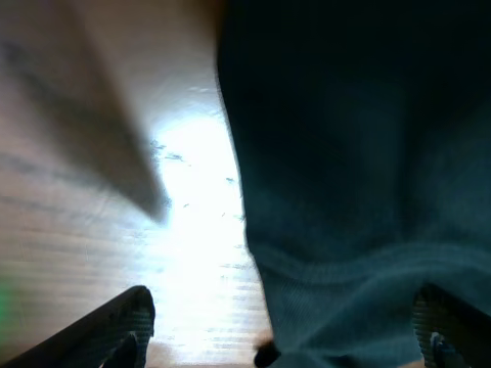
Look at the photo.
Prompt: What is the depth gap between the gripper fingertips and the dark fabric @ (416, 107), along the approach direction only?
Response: 2.9 cm in the pointing direction.

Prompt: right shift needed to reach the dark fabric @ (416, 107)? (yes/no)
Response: Yes.

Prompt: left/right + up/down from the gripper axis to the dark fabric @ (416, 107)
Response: Go 4.1 cm right and 4.9 cm up.

